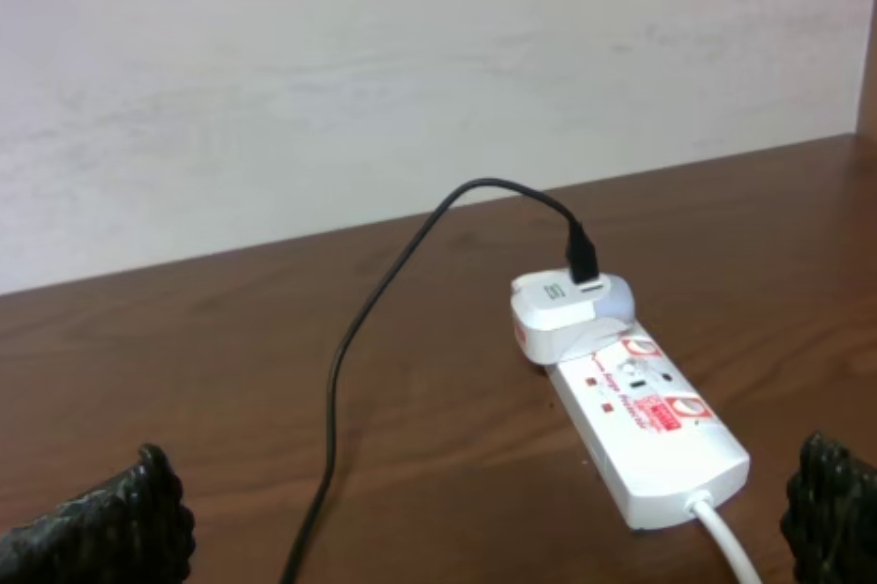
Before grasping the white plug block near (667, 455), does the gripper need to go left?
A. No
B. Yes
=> A
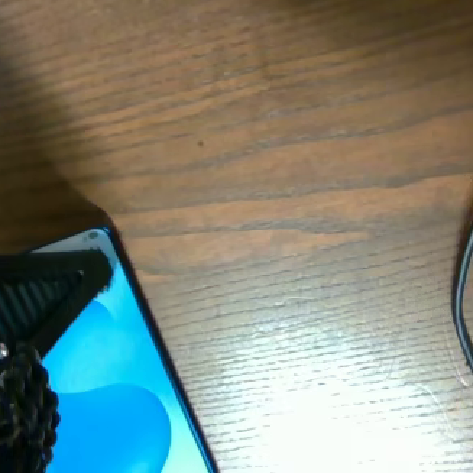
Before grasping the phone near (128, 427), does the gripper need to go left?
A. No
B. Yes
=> B
